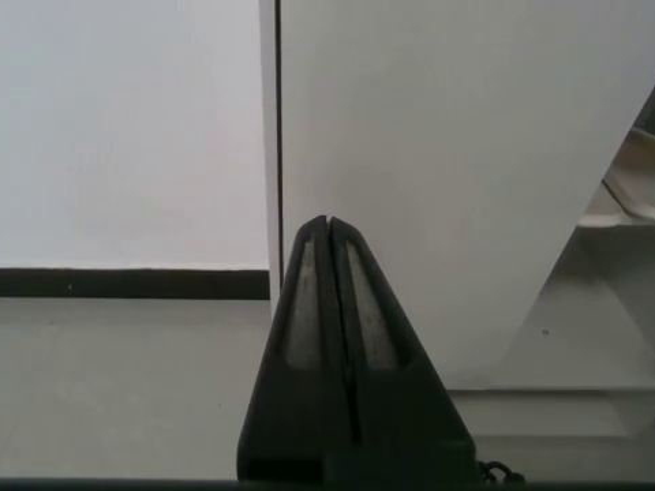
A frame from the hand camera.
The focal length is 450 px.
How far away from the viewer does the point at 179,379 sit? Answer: It's roughly 62.7 cm from the lens.
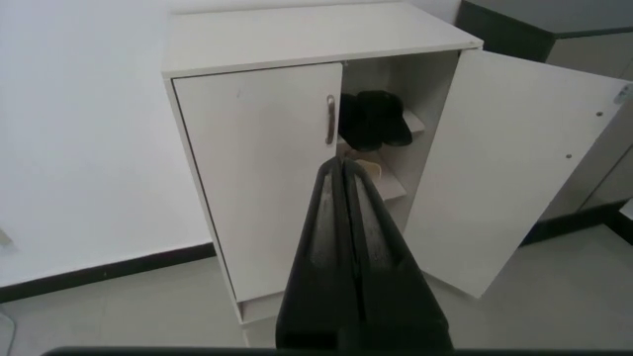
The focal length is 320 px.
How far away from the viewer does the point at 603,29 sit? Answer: It's roughly 55.9 cm from the lens.
